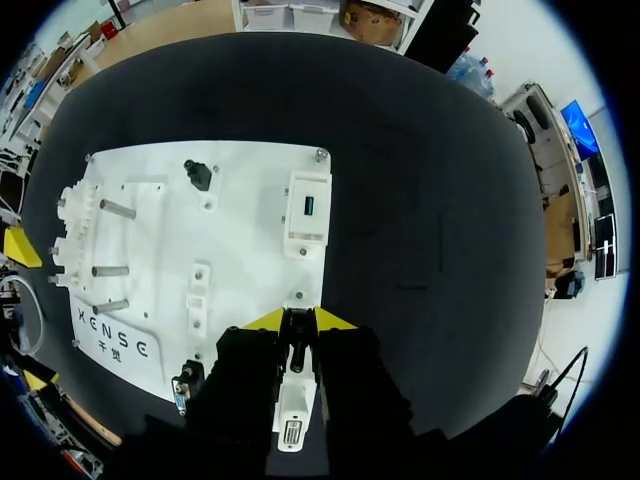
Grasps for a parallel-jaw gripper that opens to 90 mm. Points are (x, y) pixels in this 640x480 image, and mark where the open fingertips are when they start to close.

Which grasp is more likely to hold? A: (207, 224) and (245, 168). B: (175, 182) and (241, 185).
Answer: B

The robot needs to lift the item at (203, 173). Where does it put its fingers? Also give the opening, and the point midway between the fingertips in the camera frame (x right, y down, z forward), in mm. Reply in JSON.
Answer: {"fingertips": [[188, 183], [225, 181]], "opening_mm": 31, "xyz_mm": [-75, -38, 138]}

